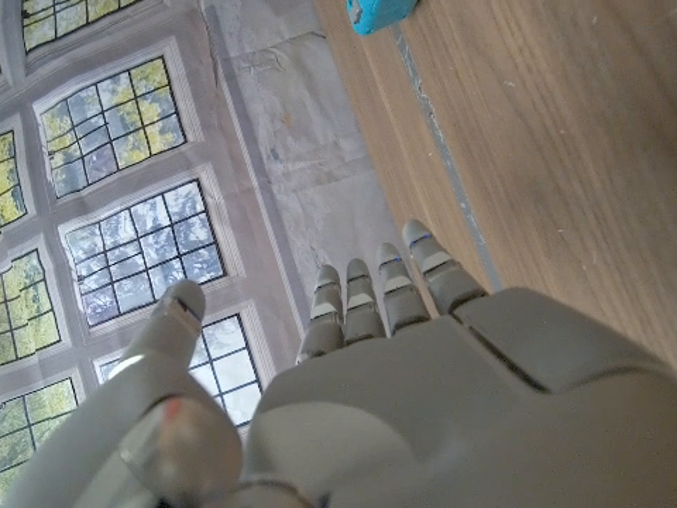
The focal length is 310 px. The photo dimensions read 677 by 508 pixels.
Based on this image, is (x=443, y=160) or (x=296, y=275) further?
(x=296, y=275)

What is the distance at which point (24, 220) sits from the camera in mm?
544

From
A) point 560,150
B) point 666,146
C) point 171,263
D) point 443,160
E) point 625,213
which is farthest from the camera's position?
point 171,263

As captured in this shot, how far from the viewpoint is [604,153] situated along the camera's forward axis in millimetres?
153

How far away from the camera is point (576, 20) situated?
0.473 feet

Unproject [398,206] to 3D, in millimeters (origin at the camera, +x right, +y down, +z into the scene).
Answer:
(89, -66, 489)

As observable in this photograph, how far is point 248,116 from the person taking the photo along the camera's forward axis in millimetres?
550

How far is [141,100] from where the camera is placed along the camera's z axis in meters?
0.548

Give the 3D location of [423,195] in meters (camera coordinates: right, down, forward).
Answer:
(0.099, -0.063, 0.381)

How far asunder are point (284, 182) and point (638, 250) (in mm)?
464

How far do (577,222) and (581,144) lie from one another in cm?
3.9

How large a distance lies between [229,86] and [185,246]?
0.895 ft

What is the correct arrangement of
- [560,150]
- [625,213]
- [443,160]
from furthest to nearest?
[443,160]
[560,150]
[625,213]

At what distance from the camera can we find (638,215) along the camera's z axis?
14.8 cm

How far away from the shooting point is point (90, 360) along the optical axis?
0.517 meters

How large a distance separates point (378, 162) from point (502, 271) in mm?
286

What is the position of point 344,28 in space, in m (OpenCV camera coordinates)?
(0.007, -0.291, 0.452)

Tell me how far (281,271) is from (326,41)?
0.385m

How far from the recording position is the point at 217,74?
21.87 inches

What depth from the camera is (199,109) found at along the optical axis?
0.547 meters

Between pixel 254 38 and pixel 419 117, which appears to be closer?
pixel 419 117

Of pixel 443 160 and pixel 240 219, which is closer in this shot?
pixel 443 160

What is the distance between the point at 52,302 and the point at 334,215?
0.535 metres
